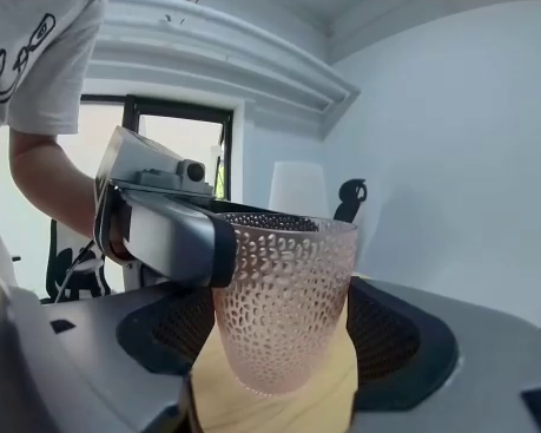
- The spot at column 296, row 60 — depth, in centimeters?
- 106.4 cm.
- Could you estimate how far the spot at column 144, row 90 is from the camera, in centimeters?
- 100.6 cm.
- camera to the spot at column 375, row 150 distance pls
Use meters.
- 1.403 m.
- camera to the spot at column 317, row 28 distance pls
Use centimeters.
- 152.7 cm.
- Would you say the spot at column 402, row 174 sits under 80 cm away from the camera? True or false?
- False.
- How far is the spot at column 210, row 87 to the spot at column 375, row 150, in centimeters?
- 153.6 cm.
